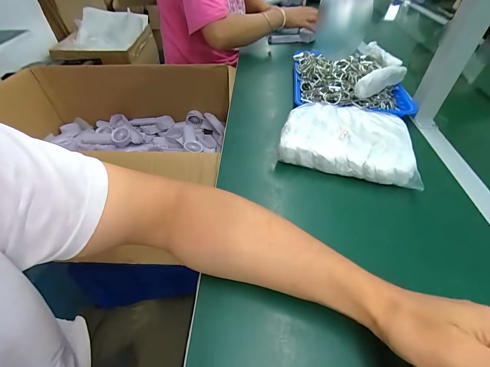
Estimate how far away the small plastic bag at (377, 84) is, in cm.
54.1
